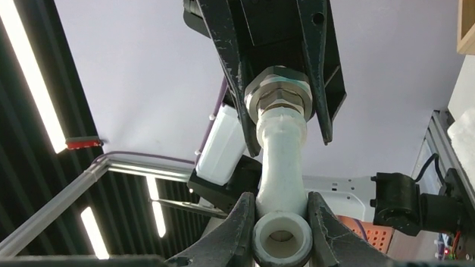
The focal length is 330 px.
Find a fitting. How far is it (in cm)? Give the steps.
Pixel: (278, 88)
Edge pixels: (245, 95), (311, 92)
Span in pixels = √((311 − 245)² + (95 − 92)²) = 66 px
True span ≈ 3.8 cm
Distance = focal length × true span ÷ span in pixels = 330 × 3.8 ÷ 66 = 19.0 cm
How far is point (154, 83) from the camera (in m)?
0.85
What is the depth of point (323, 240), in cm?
9.0
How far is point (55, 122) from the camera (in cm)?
211.7
